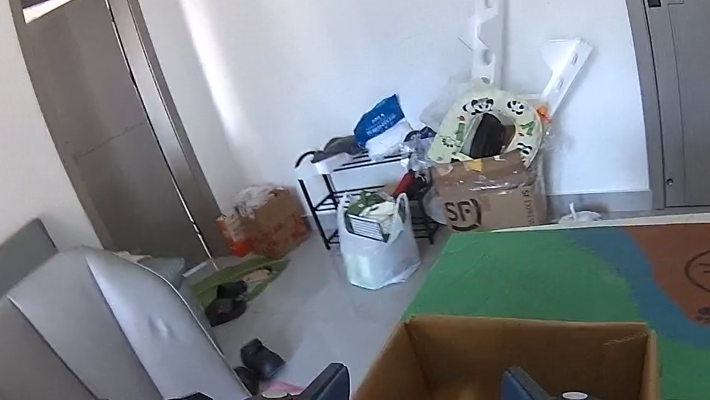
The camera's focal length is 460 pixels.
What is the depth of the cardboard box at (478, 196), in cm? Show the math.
Real size ≈ 39.7 cm
Edges: (442, 203), (542, 185)
Size in the image = √((542 - 442)² + (203 - 185)²) = 102 px
Distance from the camera = focal length × real size / size in the image = 460 × 39.7 / 102 = 179.0 cm
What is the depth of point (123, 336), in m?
0.659
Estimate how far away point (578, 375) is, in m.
0.256
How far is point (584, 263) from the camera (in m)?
0.464
